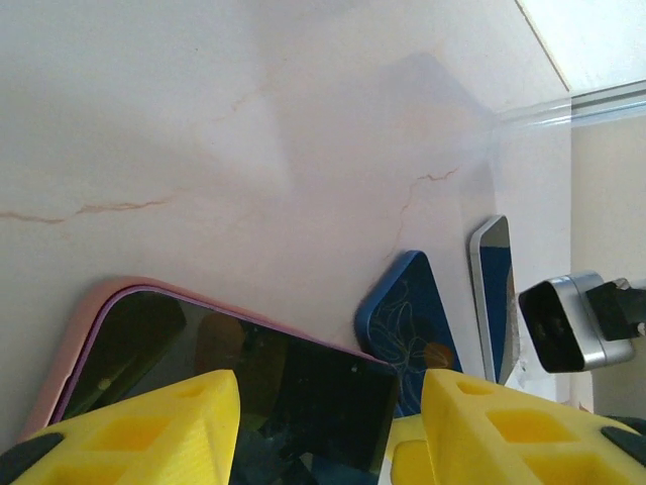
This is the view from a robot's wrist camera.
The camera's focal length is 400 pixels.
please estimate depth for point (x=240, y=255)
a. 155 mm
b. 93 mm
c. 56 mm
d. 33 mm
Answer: a. 155 mm
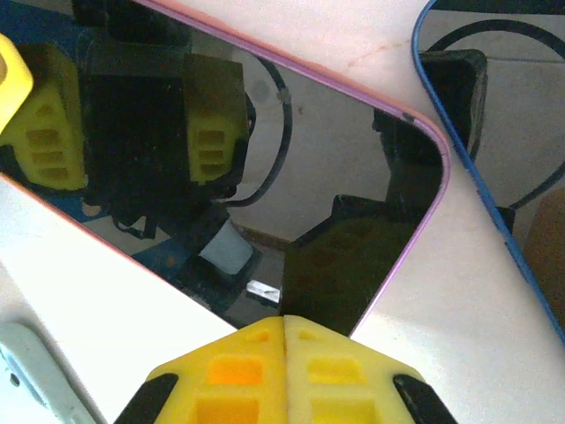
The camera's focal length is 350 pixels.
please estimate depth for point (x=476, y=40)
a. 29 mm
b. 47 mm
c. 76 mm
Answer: c. 76 mm
